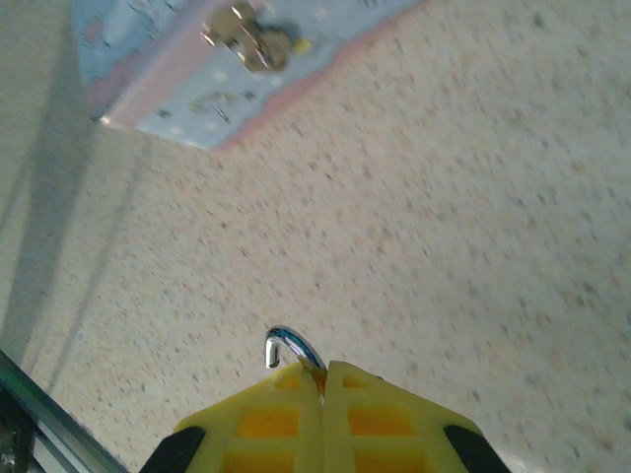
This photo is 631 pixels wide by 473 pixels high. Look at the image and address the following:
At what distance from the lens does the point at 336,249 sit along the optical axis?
18.8 centimetres

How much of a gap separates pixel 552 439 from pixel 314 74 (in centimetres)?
18.5

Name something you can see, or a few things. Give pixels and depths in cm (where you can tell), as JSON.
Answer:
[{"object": "padlock", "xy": [289, 344]}, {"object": "cartoon-print tin", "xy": [148, 59], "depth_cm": 15.6}]

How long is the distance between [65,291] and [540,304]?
14.80 inches

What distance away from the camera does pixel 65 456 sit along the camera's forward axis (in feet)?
1.090

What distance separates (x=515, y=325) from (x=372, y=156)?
0.094 metres

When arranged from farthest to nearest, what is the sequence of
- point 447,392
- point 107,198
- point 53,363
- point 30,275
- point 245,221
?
point 30,275, point 53,363, point 107,198, point 245,221, point 447,392

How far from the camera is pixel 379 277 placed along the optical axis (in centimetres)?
17.5

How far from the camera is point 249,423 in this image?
0.072 meters

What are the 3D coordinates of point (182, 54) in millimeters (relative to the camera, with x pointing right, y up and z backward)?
(-54, 76, -156)

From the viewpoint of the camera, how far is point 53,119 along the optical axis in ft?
1.257

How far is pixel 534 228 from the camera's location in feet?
0.463

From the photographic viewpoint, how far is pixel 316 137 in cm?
19.8

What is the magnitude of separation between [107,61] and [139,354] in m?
0.196

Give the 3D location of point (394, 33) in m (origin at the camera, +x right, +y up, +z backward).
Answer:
(0.036, 0.096, -0.177)

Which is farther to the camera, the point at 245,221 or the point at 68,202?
the point at 68,202

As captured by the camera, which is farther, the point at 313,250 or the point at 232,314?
the point at 232,314

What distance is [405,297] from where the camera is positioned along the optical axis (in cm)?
16.7
